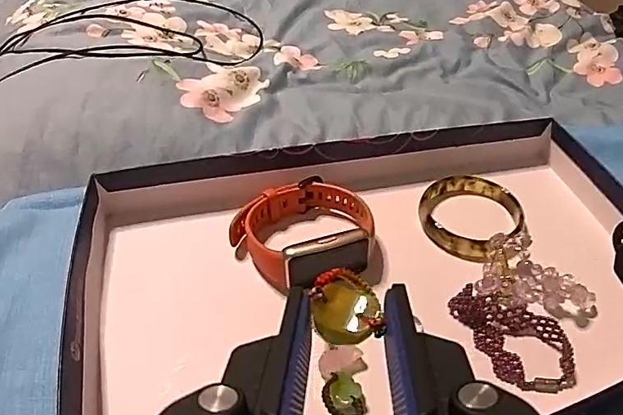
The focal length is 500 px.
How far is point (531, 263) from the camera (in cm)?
24.9
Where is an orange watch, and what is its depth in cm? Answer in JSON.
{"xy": [293, 265], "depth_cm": 22.7}
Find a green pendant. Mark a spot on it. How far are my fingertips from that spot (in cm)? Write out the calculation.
Where the fingertips would meet: pixel (343, 304), depth: about 13.1 cm
Green pendant: pixel (343, 310), depth: about 12.1 cm
Forward = object depth - fingertip depth = 12.1 - 13.1 = -1.0 cm
Right of the fingertips: about 0.0 cm
Down from the fingertips: about -0.1 cm
Straight-line distance = sqrt(forward^2 + right^2 + down^2) = sqrt((-1.0)^2 + 0.0^2 + (-0.1)^2) = 1.0 cm
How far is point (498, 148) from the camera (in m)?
0.322
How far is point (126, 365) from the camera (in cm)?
19.6
